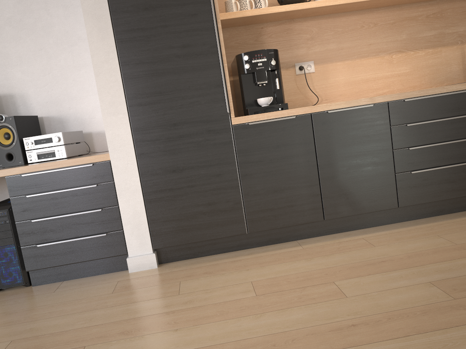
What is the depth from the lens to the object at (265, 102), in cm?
257.2
